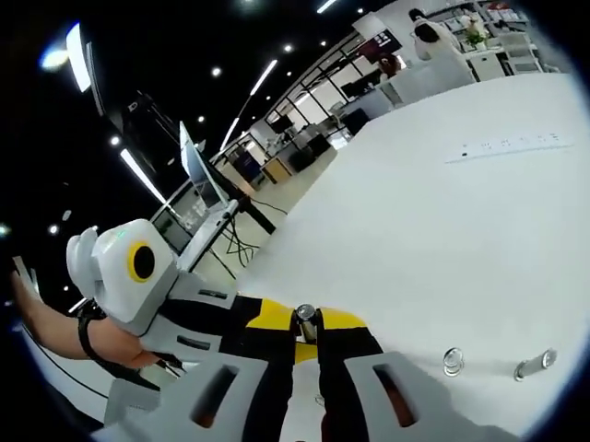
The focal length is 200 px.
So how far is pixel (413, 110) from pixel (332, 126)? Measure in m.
5.020 m
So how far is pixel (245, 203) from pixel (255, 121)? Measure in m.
6.219 m
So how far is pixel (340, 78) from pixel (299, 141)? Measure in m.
2.503 m
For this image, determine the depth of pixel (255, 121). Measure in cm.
563.1 cm
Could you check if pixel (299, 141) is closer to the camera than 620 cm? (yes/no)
Yes
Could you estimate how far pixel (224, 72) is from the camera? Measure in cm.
299.7 cm
